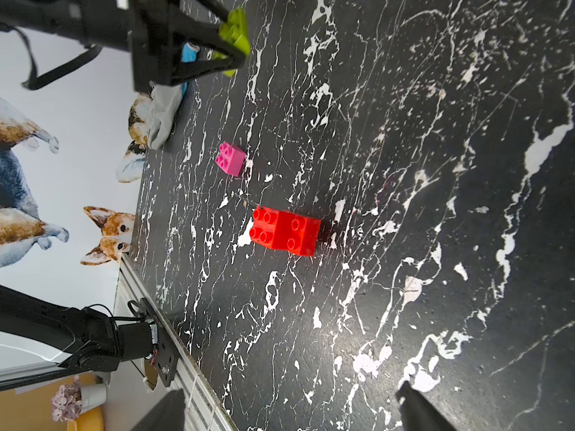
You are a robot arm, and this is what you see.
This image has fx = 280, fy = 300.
### Which is nearer to us in this shot, the red lego at [284, 230] or the pink brick at [231, 157]?
The red lego is nearer.

### Guess the length of the red lego at [284, 230]. I need it in m.
Around 0.058 m long.

